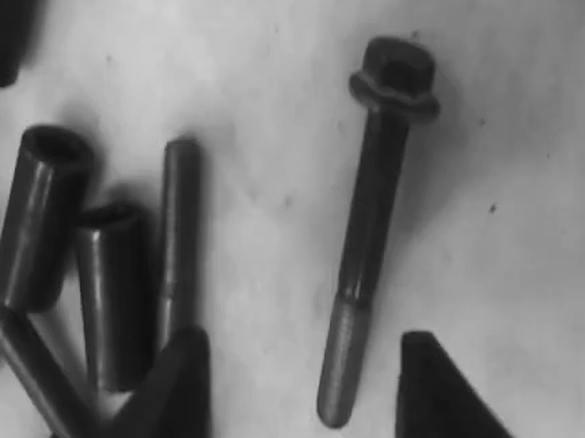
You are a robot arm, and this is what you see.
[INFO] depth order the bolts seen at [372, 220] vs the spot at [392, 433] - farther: spot at [392, 433]
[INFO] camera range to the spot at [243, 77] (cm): 14.1
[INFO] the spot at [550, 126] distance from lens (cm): 12.6
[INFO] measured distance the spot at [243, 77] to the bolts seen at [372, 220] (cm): 4.2
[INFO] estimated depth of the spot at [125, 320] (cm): 15.1
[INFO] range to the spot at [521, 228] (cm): 13.4
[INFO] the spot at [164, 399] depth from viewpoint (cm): 9.6
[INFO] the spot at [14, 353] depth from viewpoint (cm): 16.5
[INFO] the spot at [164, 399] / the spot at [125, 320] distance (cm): 5.8
